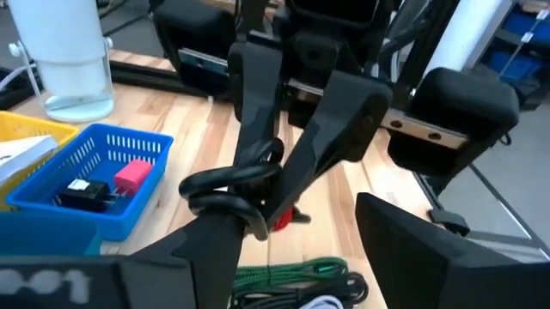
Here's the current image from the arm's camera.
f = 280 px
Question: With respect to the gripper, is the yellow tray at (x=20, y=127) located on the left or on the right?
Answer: left

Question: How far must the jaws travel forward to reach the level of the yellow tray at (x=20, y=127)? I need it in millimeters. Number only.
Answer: 257

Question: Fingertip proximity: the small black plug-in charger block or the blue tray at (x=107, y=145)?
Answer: small black plug-in charger block

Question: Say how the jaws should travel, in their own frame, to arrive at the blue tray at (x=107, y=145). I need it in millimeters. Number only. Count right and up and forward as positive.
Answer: -247, -61, 271

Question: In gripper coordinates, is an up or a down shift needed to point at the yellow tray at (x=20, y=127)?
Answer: down

